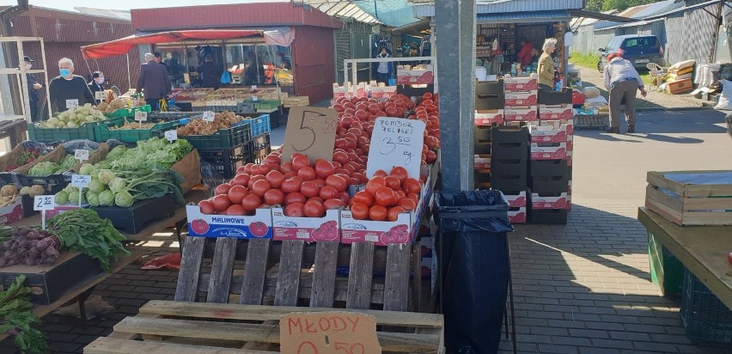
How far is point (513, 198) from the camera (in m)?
7.031
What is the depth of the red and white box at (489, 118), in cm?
765.6
